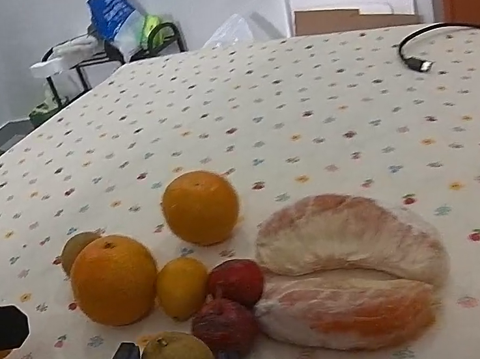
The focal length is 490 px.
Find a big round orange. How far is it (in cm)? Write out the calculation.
Location: (115, 272)
Edge pixels: (113, 235), (113, 326)
Apparent size = 326 - 235 = 91 px
Real size ≈ 4.1 cm
Depth = focal length · real size / apparent size = 490 · 4.1 / 91 = 22.1 cm
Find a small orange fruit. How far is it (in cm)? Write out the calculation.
Location: (184, 278)
Edge pixels: (182, 257), (182, 320)
Apparent size = 320 - 257 = 63 px
Real size ≈ 2.8 cm
Depth = focal length · real size / apparent size = 490 · 2.8 / 63 = 21.8 cm
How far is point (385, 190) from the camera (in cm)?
24.4
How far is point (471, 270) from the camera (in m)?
0.18
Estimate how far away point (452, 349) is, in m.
0.16
